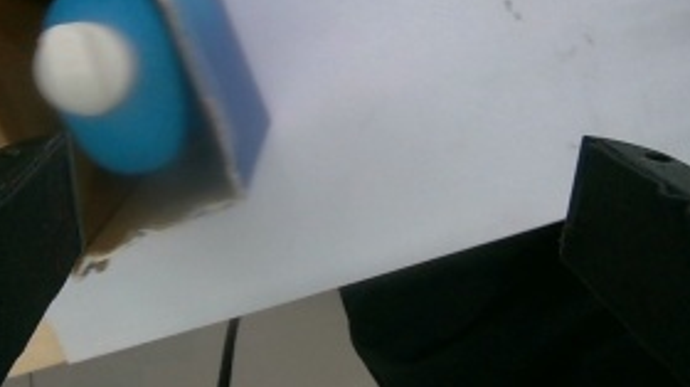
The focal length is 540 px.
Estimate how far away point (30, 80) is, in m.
0.273
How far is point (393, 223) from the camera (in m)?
0.399
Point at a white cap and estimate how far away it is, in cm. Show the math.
Position in the image: (82, 57)
Endpoints: (35, 69), (136, 69)
Apparent span = 136 - 35 = 101 px
Real span ~ 3.6 cm
Depth = focal length * real span / apparent span = 540 * 3.6 / 101 = 19.2 cm
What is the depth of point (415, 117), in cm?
38.1
